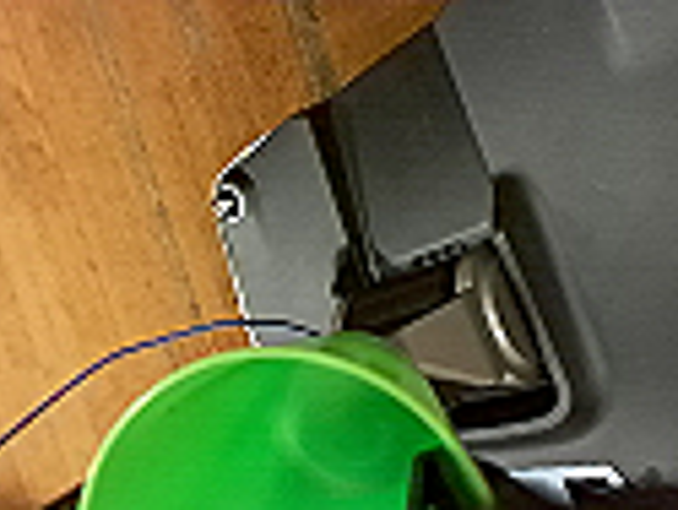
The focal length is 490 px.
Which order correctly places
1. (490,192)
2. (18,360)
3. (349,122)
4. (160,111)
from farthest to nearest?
1. (18,360)
2. (160,111)
3. (349,122)
4. (490,192)

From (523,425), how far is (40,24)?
161.5cm

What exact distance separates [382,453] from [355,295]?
33.5 cm

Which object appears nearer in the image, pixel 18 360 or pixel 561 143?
pixel 561 143

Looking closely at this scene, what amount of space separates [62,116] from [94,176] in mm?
206

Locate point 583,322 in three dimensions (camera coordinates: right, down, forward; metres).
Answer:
(0.206, 0.057, 0.398)

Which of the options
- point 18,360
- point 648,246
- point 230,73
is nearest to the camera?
point 648,246

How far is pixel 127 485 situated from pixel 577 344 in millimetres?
375

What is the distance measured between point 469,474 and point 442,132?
1.513 ft

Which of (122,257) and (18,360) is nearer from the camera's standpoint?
(122,257)

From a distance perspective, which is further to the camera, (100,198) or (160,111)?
(100,198)

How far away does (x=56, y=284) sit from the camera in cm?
173.3

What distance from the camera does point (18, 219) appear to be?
179.8 centimetres

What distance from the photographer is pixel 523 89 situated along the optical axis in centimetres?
42.5

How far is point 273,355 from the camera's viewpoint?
126mm

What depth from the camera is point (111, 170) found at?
1375 millimetres

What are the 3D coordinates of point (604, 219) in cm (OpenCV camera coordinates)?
(22.2, -3.0, 39.2)

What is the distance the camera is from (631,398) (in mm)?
388

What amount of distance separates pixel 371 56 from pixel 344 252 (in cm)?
40.7

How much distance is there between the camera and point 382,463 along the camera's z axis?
15.2 centimetres

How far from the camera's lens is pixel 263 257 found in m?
0.676

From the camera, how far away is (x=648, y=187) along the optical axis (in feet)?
1.221

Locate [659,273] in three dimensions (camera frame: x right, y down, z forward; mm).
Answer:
(255, 15, 370)
